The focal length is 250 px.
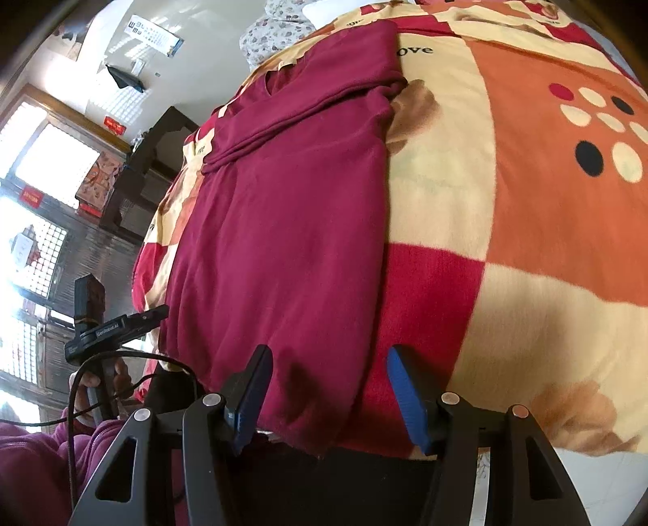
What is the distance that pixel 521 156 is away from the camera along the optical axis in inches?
4.64

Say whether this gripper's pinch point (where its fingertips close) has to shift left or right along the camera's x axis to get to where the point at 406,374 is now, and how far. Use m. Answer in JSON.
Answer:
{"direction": "right", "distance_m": 0.031}

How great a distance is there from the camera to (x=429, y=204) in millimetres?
139

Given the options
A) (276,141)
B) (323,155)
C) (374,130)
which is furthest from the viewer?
(276,141)

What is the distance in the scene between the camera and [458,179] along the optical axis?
0.444 feet

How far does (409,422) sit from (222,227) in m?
0.277

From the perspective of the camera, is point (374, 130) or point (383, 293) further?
point (374, 130)

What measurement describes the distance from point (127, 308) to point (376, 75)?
8.726 ft

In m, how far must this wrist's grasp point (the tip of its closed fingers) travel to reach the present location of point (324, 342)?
0.011

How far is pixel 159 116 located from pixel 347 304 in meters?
2.345

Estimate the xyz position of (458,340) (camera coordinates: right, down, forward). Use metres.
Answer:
(0.065, 0.027, 0.109)

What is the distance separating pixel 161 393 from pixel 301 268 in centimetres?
31.7

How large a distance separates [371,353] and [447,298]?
0.049 m

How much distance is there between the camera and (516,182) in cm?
11.6

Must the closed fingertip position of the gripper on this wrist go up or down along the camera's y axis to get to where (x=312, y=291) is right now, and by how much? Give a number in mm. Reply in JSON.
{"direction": "up", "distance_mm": 34}

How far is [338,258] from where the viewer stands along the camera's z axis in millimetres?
154

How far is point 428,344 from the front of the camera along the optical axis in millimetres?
115

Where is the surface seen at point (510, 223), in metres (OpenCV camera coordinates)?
(0.107, -0.036, 0.112)

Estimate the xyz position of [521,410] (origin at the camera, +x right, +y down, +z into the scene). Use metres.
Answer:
(0.070, 0.045, 0.060)

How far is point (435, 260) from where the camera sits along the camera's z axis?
4.95 inches

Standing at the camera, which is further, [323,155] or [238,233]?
[238,233]

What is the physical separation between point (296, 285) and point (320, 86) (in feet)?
0.831

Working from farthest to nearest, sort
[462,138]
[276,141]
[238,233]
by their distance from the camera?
[276,141] > [238,233] > [462,138]

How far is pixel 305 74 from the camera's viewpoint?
10.89 inches

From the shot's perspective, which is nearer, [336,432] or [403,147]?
[336,432]

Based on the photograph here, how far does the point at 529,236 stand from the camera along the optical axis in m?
0.104

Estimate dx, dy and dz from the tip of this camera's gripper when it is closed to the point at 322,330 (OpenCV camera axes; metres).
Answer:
(-0.003, -0.011, 0.012)
